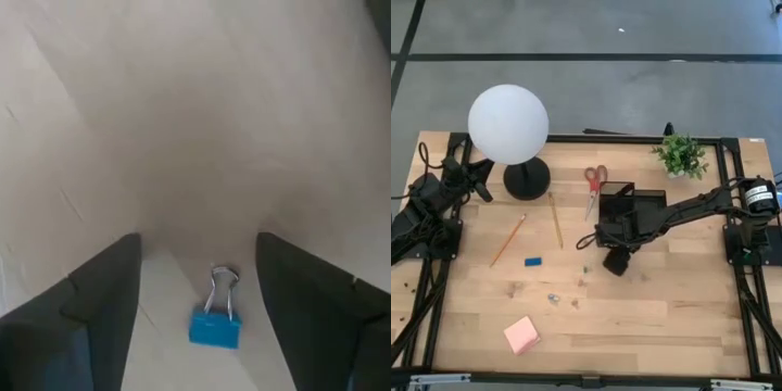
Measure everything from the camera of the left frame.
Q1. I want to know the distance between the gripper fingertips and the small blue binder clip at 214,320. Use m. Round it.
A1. 0.02m.

